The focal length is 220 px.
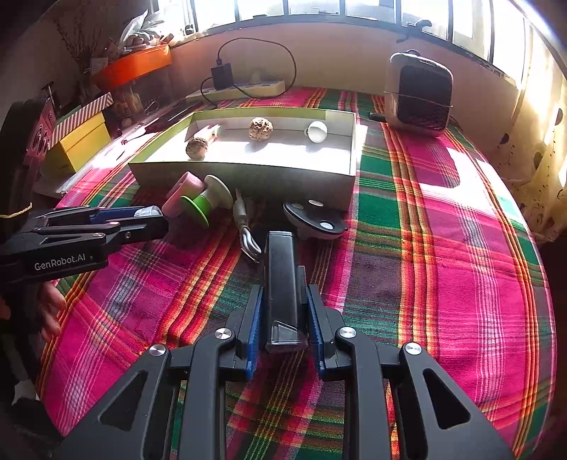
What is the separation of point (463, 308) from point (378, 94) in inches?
21.60

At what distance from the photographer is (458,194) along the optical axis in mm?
183

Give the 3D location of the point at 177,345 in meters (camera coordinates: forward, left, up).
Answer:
(0.112, 0.065, -0.067)

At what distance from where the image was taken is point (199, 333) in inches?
4.59

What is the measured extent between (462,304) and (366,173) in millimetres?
155

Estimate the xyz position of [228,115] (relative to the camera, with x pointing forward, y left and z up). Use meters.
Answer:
(0.276, 0.078, 0.178)

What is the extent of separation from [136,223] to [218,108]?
0.376 m

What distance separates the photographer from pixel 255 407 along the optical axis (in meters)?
0.089

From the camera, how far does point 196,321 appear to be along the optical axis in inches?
4.80

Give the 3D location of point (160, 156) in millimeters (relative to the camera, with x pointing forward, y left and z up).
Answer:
(246, 164, 109)

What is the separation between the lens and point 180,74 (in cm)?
50.2

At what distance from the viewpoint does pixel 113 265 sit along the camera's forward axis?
5.99 inches

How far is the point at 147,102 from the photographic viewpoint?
466mm

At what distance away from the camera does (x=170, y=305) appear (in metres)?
0.129

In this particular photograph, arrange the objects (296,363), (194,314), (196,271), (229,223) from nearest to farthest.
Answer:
(296,363)
(194,314)
(196,271)
(229,223)

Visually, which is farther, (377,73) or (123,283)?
(377,73)

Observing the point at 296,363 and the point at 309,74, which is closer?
the point at 296,363

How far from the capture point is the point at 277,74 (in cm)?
46.7

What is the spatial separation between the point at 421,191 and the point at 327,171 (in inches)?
4.58

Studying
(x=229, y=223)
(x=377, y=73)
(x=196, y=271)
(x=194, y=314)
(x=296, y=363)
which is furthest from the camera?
(x=377, y=73)

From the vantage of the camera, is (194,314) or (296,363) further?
(194,314)

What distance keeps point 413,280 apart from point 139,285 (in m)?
0.200

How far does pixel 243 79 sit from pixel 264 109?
1.240ft
